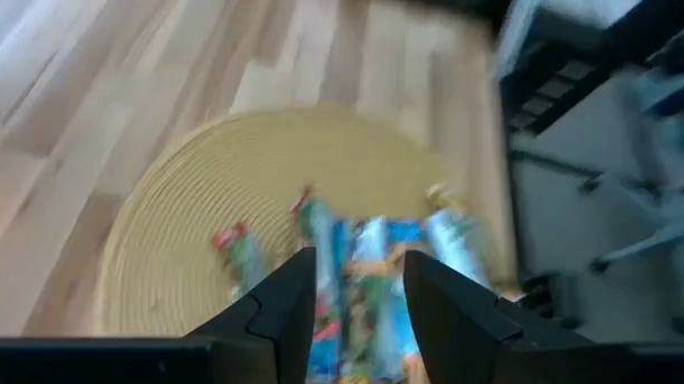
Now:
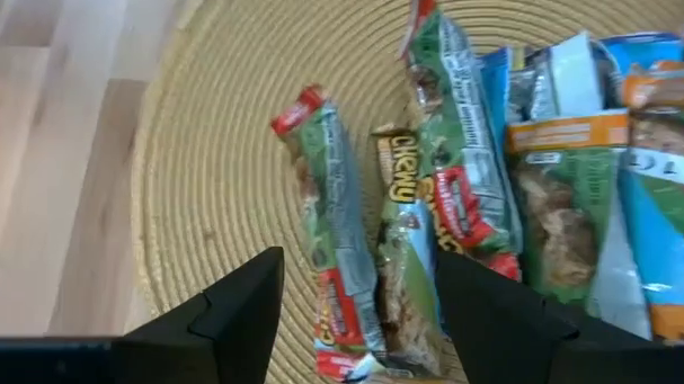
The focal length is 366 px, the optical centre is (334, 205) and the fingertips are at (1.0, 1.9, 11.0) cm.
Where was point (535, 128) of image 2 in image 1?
[353, 264]
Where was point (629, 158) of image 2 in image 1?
[388, 284]
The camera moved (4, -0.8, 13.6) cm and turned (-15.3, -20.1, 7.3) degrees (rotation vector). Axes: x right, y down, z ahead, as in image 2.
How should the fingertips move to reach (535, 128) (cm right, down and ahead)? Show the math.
Same point in image 1: (353, 264)
Lens distortion: small
Corrected for the turn = (353, 264) rotated by (15.3, 20.1, -7.3) degrees = (491, 154)
Disparity in x = 491 − 535 = -44 px
Pixels from centre = 491 − 334 = 157 px
Depth = (focal length × move right − pixels from centre × move ahead) ÷ disparity = (366 × 4 − 157 × 13.6) ÷ (-44) = (1464 − 2135.2) ÷ (-44) = -671.2 ÷ (-44) = 15.3 cm
Right of the camera = (x − centre x) × depth ÷ focal length = (535 − 334) × 15.3 ÷ 366 = 8.4 cm
Down from the camera = (y − centre y) × depth ÷ focal length = (128 − 205) × 15.3 ÷ 366 = -3.2 cm
From the fingertips = (right, down, depth) − fingertips = (8.4, -3.2, 15.3) − (1.0, 1.9, 11.0) = (7.4, -5.1, 4.3) cm
Would the fingertips close on that exact spot? no
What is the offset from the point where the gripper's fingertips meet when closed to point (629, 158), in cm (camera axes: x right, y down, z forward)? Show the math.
Same point in image 1: (388, 284)
Lens distortion: small
Corrected for the turn = (388, 284) rotated by (15.3, 20.1, -7.3) degrees = (535, 171)
Disparity in x = 535 − 629 = -94 px
Pixels from centre = 535 − 334 = 201 px
Depth = (focal length × move right − pixels from centre × move ahead) ÷ disparity = (366 × 4 − 201 × 13.6) ÷ (-94) = (1464 − 2733.6) ÷ (-94) = -1269.6 ÷ (-94) = 13.5 cm
Right of the camera = (x − centre x) × depth ÷ focal length = (629 − 334) × 13.5 ÷ 366 = 10.9 cm
Down from the camera = (y − centre y) × depth ÷ focal length = (158 − 205) × 13.5 ÷ 366 = -1.7 cm
From the fingertips = (right, down, depth) − fingertips = (10.9, -1.7, 13.5) − (1.0, 1.9, 11.0) = (9.9, -3.6, 2.5) cm
Would the fingertips close on that exact spot? no
